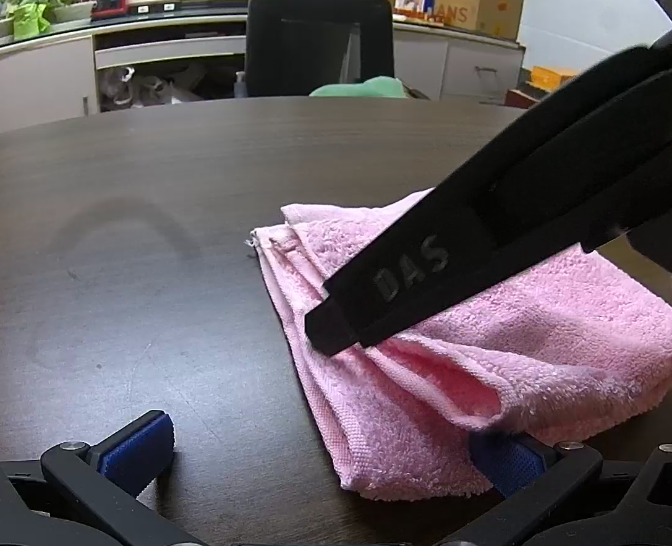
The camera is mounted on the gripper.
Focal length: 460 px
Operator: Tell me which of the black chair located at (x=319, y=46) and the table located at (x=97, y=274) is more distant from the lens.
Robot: the black chair
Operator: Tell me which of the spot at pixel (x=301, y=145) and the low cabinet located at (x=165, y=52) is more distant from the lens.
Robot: the low cabinet located at (x=165, y=52)
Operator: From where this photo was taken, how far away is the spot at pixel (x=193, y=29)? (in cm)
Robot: approx. 130.5 centimetres
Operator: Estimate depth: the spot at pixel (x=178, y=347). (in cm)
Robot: approx. 17.8 centimetres
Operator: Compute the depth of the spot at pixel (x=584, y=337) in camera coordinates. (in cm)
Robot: approx. 16.0 centimetres
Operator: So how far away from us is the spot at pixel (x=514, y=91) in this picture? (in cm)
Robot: approx. 134.0 centimetres
